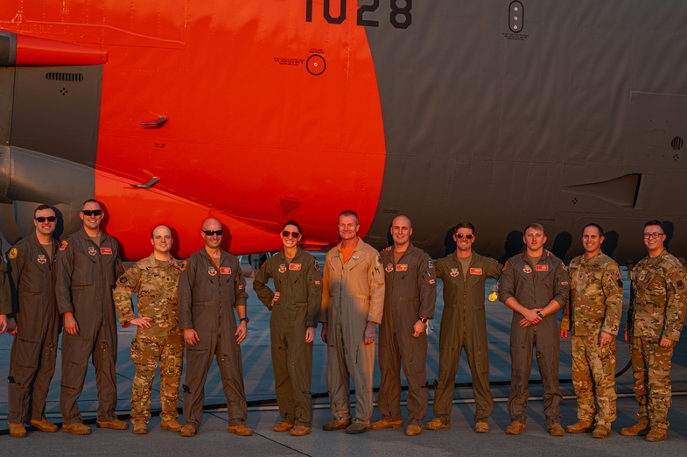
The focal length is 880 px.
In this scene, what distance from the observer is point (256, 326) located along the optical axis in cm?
1603

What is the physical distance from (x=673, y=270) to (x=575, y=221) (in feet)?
5.78

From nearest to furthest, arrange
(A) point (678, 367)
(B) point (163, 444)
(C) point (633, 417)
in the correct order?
(B) point (163, 444) → (C) point (633, 417) → (A) point (678, 367)

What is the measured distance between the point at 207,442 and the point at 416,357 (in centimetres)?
196

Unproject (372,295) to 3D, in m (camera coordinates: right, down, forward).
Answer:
(0.25, 0.59, 7.74)

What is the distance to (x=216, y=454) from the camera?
6775 mm

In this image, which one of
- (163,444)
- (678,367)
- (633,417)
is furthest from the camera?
(678,367)

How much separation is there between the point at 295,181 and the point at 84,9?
8.00ft

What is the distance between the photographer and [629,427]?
7.99m

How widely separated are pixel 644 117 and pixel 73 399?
6192 millimetres

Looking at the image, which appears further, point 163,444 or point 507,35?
point 507,35

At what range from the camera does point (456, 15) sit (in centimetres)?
861

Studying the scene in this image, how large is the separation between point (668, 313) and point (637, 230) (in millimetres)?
2087

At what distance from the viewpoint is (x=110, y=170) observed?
8.17m

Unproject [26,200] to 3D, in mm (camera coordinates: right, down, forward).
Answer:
(-2888, -251, 8050)

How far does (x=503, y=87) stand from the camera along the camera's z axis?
28.6ft

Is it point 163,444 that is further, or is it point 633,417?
point 633,417

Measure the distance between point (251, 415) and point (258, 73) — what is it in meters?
3.22

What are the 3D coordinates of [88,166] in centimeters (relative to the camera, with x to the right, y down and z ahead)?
(-234, -57, 813)

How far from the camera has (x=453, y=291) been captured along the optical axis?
792 centimetres

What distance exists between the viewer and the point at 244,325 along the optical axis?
7.69 metres

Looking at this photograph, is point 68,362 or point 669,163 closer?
point 68,362

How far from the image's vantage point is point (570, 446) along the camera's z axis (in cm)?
731
